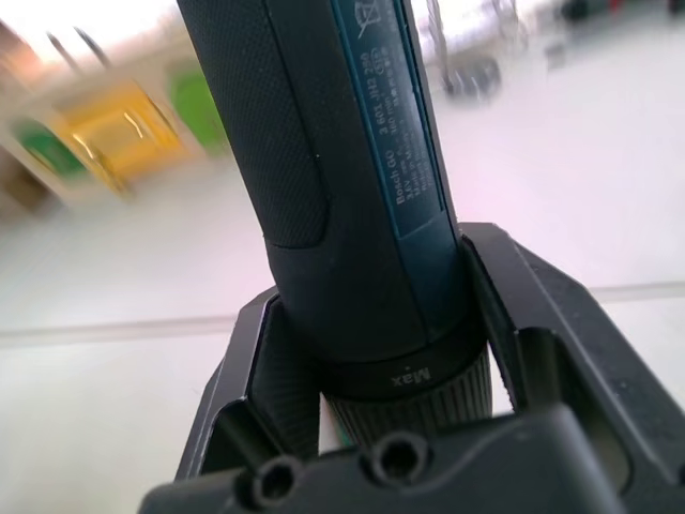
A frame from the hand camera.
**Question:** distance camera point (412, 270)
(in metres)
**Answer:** 0.066 m

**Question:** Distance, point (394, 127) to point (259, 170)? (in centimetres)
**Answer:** 2.1 cm

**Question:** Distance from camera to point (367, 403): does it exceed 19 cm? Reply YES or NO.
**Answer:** NO

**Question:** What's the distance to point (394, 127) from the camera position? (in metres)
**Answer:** 0.060 m

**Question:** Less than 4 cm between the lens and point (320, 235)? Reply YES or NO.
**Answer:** NO

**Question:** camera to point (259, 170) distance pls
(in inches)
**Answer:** 2.5 in

